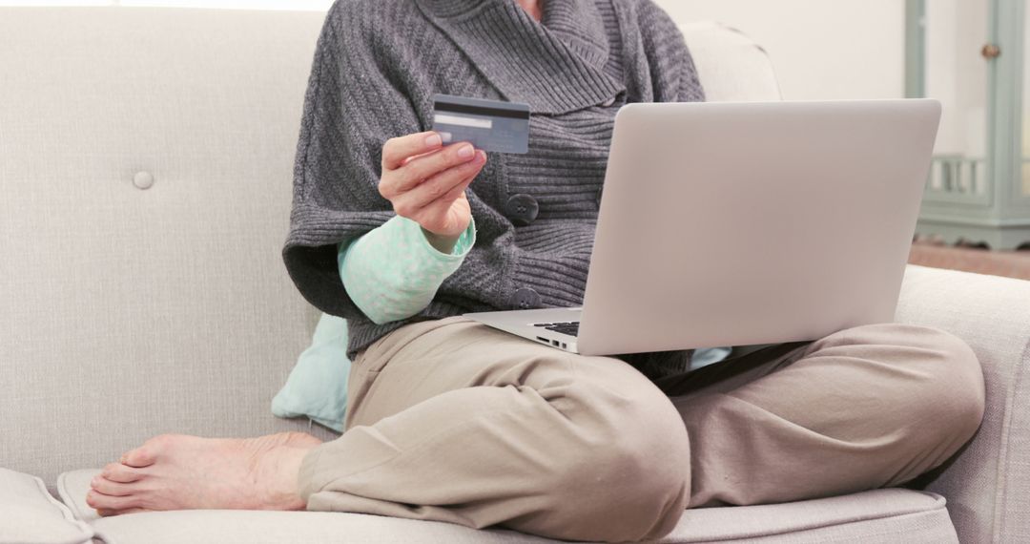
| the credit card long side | 8 centimetres |
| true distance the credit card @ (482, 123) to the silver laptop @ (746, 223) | 24 centimetres |
